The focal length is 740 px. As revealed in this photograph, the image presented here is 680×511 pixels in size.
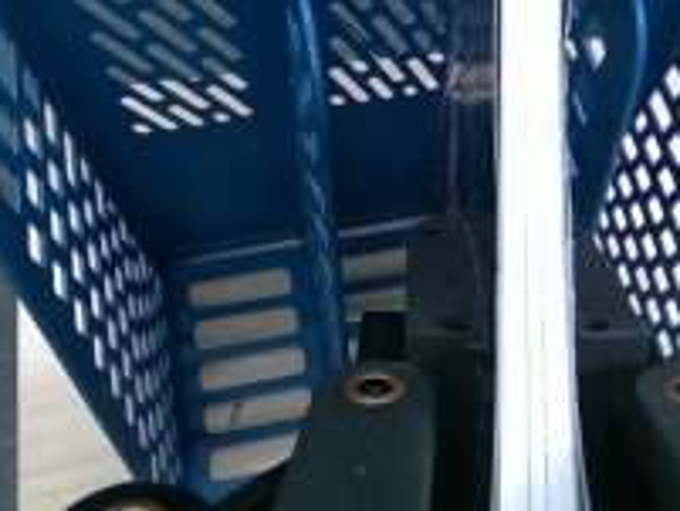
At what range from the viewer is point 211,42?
0.905 feet

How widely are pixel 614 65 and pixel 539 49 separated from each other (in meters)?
0.13

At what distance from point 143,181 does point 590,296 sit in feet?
0.97

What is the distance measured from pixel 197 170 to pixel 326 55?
0.315 feet

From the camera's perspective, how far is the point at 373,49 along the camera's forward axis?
11.62 inches

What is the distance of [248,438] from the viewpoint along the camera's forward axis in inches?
16.00

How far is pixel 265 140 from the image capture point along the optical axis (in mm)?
345

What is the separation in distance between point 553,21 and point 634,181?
0.31 meters

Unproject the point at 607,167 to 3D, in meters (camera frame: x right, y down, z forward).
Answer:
(0.079, -0.026, 0.210)

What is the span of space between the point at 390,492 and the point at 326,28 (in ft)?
0.80

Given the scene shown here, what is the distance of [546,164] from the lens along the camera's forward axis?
75 millimetres

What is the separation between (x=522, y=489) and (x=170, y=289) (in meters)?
0.39

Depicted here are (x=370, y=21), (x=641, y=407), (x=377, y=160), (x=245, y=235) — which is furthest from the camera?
(x=245, y=235)

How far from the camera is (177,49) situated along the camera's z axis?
0.28 metres

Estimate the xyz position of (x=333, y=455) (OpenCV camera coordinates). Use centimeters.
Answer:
(0.0, 1.8, 6.6)

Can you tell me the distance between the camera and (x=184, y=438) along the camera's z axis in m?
0.41

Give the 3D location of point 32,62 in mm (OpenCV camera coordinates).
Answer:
(-97, -62, 247)

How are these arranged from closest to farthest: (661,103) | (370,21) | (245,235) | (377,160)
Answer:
(370,21) → (661,103) → (377,160) → (245,235)

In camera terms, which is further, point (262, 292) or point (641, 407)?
point (262, 292)

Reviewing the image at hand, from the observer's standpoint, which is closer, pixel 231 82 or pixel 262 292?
pixel 231 82

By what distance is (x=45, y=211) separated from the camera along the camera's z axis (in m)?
0.23

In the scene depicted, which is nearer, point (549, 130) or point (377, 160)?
point (549, 130)

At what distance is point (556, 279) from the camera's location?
0.236 feet
